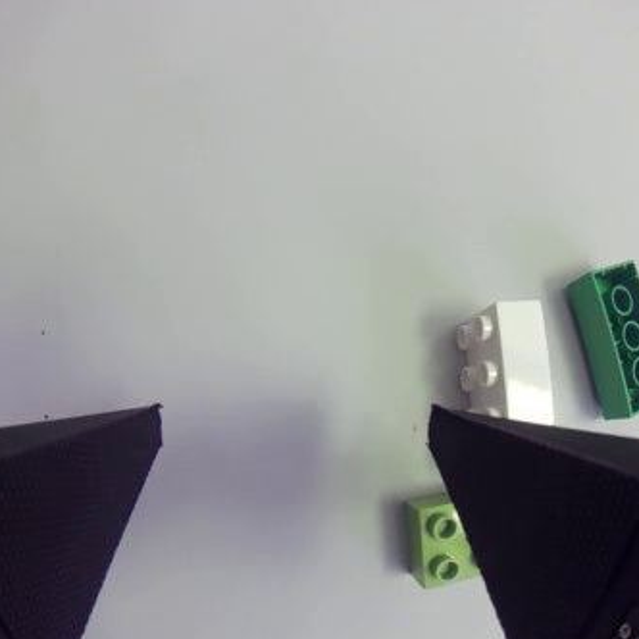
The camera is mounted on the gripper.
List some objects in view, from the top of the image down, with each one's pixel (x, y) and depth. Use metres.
1. white toy brick: [507, 370]; 0.132 m
2. teal toy brick: [439, 549]; 0.127 m

